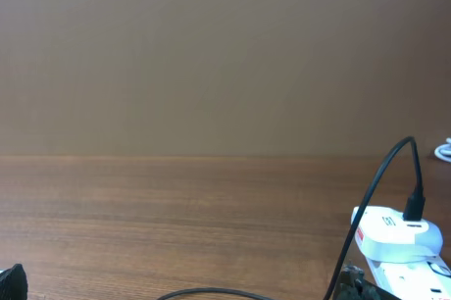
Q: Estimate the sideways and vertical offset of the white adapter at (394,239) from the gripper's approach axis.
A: right: 20.2 centimeters and down: 11.5 centimeters
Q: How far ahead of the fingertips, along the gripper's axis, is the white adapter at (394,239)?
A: 17.5 centimeters
